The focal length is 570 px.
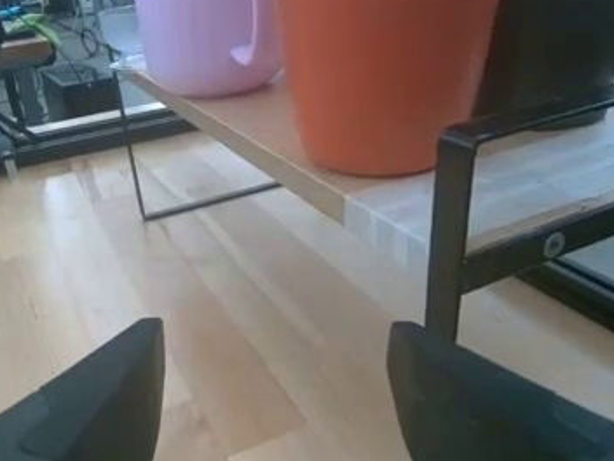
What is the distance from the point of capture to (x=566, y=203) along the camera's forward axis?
0.18 m

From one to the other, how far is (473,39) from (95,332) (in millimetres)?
290

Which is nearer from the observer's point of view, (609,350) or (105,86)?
(609,350)

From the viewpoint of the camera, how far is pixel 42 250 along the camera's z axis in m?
0.47

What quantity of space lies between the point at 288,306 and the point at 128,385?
0.31 metres

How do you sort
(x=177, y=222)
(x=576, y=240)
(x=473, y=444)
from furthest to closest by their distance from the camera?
(x=177, y=222)
(x=576, y=240)
(x=473, y=444)

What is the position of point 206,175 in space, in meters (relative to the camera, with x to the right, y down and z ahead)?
(-0.110, -0.059, 0.607)

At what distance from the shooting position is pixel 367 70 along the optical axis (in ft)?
0.58

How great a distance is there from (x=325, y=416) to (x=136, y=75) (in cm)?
26.3

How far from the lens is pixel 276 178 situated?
0.22 meters

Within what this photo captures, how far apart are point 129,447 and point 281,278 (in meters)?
0.34

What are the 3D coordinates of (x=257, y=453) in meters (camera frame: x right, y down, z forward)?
(-0.025, 0.109, 0.271)

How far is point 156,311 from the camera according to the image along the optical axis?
382mm

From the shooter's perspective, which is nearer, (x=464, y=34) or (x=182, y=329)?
(x=464, y=34)

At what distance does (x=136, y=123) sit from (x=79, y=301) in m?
0.41

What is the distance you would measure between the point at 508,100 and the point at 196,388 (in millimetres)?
214

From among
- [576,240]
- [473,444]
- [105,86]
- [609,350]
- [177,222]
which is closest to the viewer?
[473,444]

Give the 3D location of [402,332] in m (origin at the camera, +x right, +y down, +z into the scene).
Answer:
(0.016, 0.018, 0.103)

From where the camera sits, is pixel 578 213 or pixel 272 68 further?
pixel 272 68

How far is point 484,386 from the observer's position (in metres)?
0.08

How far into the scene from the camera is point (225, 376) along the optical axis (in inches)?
12.70

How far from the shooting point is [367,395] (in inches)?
12.13

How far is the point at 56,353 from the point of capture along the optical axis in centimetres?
34.2
